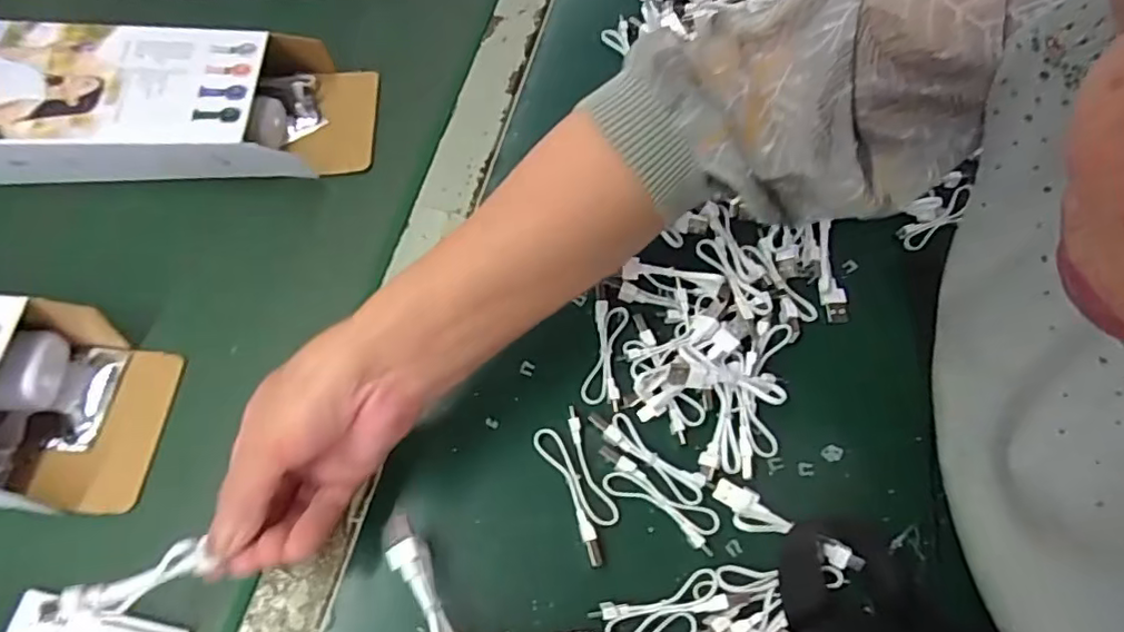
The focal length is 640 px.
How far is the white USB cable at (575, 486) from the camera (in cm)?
35.0
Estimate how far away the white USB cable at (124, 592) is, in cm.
28.2
